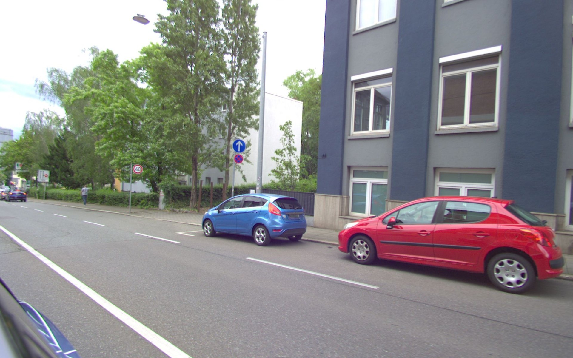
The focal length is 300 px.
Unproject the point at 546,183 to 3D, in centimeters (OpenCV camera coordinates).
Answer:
(644, 13, 723)

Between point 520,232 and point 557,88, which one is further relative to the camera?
point 557,88

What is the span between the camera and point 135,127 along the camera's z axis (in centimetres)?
2504

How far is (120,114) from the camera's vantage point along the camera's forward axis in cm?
2300

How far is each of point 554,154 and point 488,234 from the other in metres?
4.34

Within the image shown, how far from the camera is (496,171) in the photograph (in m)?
8.26

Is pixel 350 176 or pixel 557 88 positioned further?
pixel 350 176

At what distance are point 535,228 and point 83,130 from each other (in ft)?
117

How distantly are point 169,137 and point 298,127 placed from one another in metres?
20.5

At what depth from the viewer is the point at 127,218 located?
17681 mm

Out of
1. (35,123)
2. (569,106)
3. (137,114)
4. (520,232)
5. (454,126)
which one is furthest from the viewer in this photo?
(35,123)

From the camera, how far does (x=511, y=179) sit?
7732mm

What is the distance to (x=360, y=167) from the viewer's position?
11.0 metres

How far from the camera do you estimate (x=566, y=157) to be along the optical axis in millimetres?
7182

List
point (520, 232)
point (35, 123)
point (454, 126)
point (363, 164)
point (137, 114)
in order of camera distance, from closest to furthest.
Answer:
point (520, 232) → point (454, 126) → point (363, 164) → point (137, 114) → point (35, 123)

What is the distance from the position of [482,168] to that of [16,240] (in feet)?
44.2

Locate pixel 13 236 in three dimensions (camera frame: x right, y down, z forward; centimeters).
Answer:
(-841, 178, 932)

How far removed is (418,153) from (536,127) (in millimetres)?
2826

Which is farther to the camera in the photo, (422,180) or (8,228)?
(8,228)

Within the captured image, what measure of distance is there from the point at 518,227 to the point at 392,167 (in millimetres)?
5420

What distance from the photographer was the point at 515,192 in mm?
7704

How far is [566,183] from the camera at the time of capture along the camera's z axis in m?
7.15

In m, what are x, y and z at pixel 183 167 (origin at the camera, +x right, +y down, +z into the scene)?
(-8.52, -0.90, 25.64)
